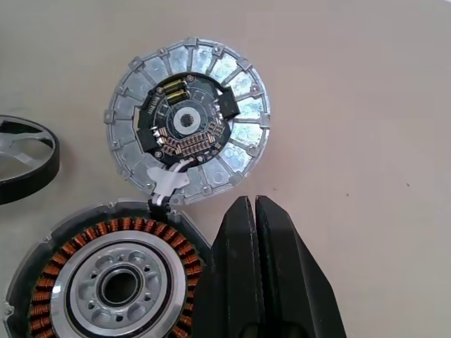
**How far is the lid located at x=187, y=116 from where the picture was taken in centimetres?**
About 17.9 cm from the camera.

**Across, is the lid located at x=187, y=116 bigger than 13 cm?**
No

